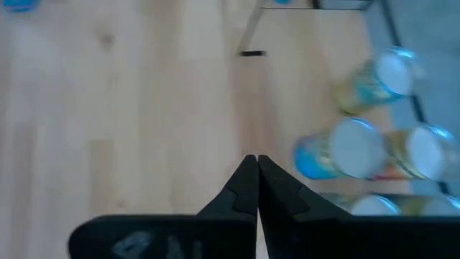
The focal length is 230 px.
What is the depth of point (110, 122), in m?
0.455
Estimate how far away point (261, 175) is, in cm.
8.4
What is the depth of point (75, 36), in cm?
48.4
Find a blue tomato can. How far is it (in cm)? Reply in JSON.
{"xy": [342, 152], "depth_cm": 25.4}
